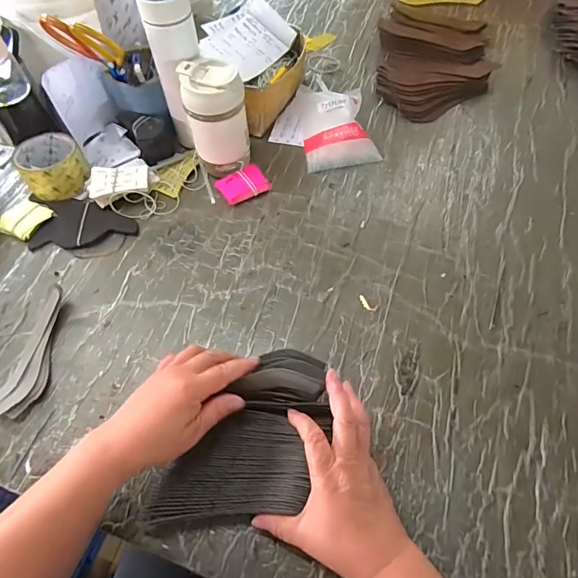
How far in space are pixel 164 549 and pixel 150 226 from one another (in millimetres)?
390

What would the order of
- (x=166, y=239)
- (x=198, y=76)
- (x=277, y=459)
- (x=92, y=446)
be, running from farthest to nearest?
(x=166, y=239) > (x=198, y=76) > (x=277, y=459) > (x=92, y=446)

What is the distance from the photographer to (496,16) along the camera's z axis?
826 millimetres

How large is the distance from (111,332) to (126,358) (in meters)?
0.042

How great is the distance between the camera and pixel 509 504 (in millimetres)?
400

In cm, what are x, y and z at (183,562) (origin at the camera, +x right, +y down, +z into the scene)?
(-9.6, 24.7, 38.6)

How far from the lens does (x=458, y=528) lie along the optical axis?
1.281 feet

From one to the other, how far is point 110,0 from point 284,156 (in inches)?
13.21

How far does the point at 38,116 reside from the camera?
59.6cm

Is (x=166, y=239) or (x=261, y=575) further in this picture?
(x=166, y=239)

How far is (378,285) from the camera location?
524mm

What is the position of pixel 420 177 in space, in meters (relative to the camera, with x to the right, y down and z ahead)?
(0.202, -0.172, 0.617)

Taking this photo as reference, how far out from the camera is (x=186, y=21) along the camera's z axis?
1.657ft

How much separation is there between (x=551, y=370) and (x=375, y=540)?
279 mm

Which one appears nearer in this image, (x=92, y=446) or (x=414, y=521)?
(x=92, y=446)

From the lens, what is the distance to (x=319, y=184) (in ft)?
2.000

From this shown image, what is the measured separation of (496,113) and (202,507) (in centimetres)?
73.4

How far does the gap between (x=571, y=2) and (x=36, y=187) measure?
108.6 cm

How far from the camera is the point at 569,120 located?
0.670 meters

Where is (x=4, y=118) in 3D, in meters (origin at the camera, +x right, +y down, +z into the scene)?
(-0.403, -0.243, 0.561)

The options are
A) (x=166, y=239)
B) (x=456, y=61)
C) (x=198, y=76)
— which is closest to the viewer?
(x=198, y=76)

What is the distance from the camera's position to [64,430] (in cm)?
44.5

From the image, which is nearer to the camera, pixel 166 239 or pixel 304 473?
pixel 304 473
